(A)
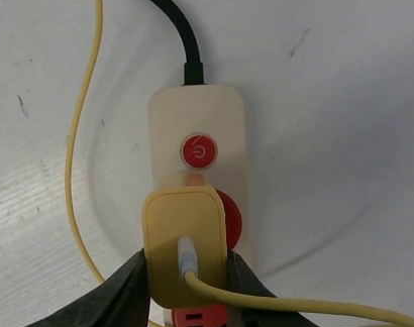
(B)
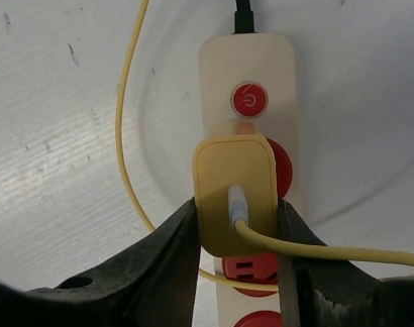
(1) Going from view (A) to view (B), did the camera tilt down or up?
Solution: down
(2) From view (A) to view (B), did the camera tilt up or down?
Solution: down
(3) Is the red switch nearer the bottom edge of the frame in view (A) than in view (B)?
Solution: yes
